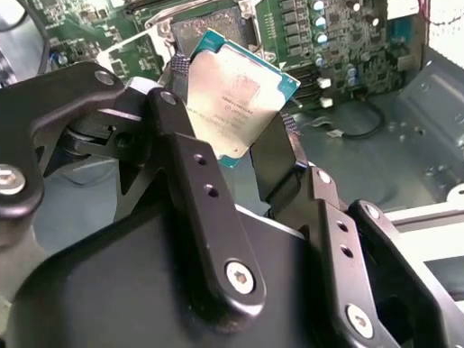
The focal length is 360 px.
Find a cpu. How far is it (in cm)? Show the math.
Pixel: (233, 104)
Endpoints: (185, 70), (266, 126)
Span in pixels = sqrt((266 - 185)**2 + (126 - 70)**2) = 98 px
Actual span ~ 4.2 cm
Distance = focal length * actual span / span in pixels = 360 * 4.2 / 98 = 15.4 cm
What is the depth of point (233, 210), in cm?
7.7
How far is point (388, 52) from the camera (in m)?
0.31
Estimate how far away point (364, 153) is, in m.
0.28
